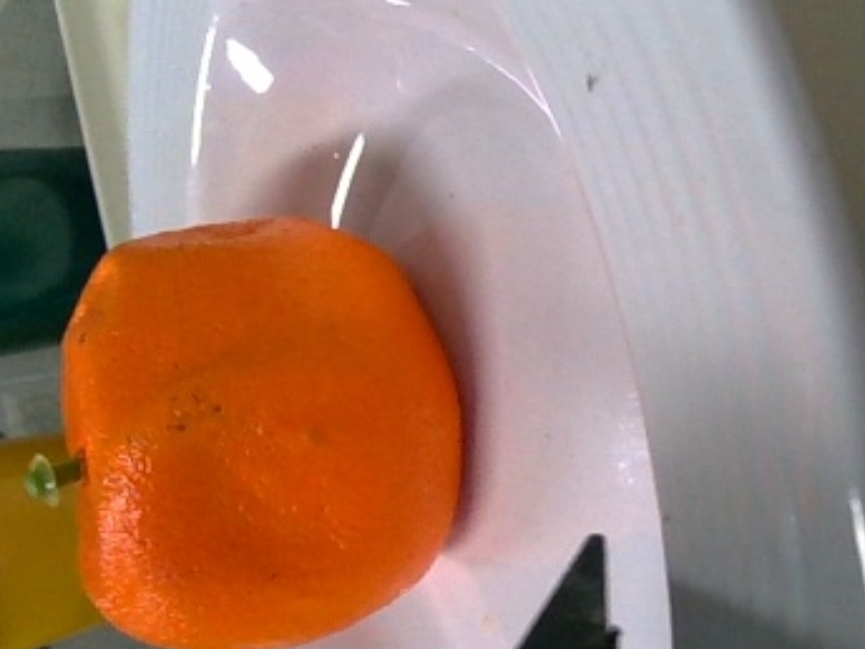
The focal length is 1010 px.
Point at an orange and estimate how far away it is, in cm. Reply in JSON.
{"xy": [260, 396], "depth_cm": 14.6}
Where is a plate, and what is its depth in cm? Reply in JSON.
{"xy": [456, 21], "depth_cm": 14.0}
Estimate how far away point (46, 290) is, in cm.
32.0
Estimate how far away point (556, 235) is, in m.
0.142
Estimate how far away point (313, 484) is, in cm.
14.9
